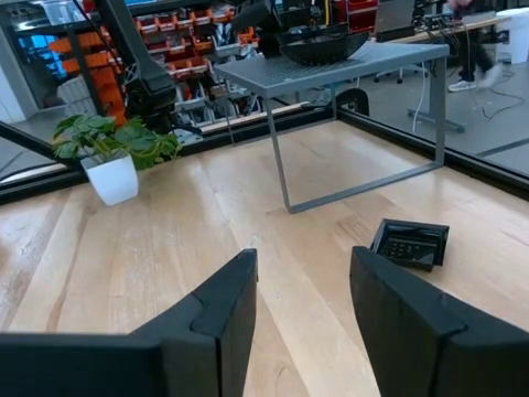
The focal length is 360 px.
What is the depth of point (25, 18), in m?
4.122
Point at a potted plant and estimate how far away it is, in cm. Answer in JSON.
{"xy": [123, 149], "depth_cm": 53.4}
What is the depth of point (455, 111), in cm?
319.2
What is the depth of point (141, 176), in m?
0.653
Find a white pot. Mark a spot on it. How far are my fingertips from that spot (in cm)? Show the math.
Where the fingertips would meet: pixel (300, 262), depth ≈ 10.9 cm
White pot: pixel (111, 175), depth ≈ 53.0 cm
Forward = object depth - fingertip depth = 53.0 - 10.9 = 42.1 cm
Right of the fingertips ≈ -24.1 cm
Down from the fingertips ≈ -5.6 cm
Total distance = √(forward² + right² + down²) = √(42.1² + (-24.1)² + (-5.6)²) = 48.8 cm
